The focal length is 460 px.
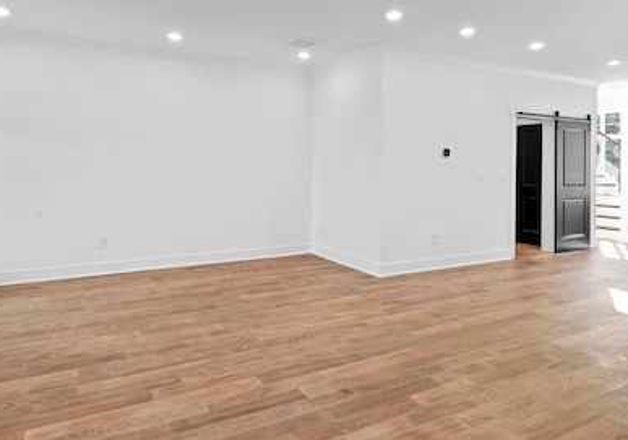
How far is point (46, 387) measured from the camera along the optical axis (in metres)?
2.81

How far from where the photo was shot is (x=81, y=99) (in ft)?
17.0

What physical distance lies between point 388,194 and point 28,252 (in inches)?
163

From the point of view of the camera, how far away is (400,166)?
5.60m

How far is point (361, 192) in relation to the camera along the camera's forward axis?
584 centimetres

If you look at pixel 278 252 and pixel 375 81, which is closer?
pixel 375 81

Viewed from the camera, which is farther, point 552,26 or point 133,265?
point 133,265

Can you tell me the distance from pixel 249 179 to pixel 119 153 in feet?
5.65

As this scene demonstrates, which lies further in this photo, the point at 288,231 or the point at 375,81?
the point at 288,231

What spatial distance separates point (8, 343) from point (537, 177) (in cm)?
728

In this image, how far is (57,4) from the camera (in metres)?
3.90

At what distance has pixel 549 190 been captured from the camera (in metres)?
7.29

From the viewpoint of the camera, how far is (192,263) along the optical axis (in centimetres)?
604

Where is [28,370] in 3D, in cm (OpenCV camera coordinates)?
(-181, 94, 301)

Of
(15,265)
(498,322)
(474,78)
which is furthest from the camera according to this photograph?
(474,78)

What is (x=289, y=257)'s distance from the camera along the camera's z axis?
6.64 m

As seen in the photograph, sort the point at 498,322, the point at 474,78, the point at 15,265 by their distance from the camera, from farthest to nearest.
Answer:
the point at 474,78
the point at 15,265
the point at 498,322

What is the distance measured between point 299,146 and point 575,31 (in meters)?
3.66

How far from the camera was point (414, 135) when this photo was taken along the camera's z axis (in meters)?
5.68

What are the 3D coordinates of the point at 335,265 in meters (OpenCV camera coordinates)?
(0.27, 0.56, 6.15)

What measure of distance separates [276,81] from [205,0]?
2.59 meters

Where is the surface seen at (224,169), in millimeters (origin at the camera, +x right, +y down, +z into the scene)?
(-1208, -698, 6169)

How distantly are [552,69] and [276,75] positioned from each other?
12.9 feet
